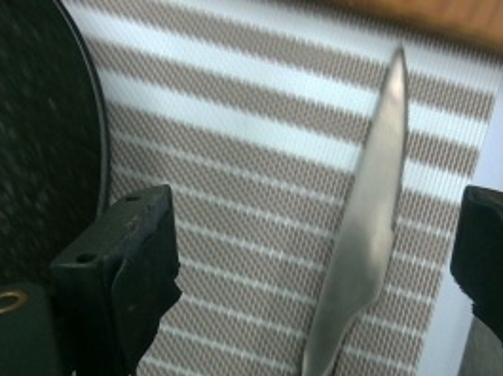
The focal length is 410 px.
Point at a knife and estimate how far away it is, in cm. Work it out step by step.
Location: (359, 257)
Edges: (335, 251), (386, 266)
Size in the image = √((386 − 335)² + (266 − 251)²) = 53 px
Real size ≈ 2.0 cm
Depth = focal length × real size ÷ size in the image = 410 × 2.0 ÷ 53 = 15.5 cm
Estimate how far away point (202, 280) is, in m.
0.157
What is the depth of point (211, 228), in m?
0.158
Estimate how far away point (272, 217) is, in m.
0.158
